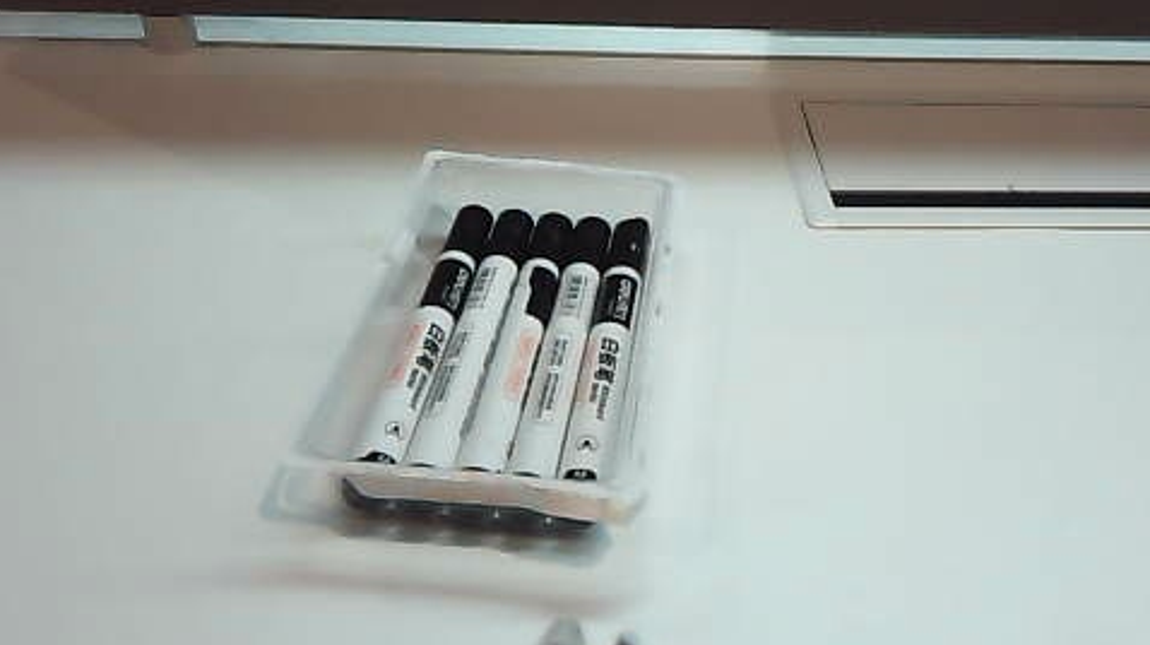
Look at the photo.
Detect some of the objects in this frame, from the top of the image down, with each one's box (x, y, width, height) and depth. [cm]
1. clear plastic tray: [298, 149, 380, 380]; 43.5 cm
2. whiteboard marker: [358, 205, 135, 259]; 34.8 cm
3. whiteboard marker: [407, 209, 127, 258]; 33.4 cm
4. whiteboard marker: [457, 212, 116, 260]; 33.6 cm
5. whiteboard marker: [508, 217, 103, 260]; 33.9 cm
6. whiteboard marker: [561, 219, 89, 262]; 35.2 cm

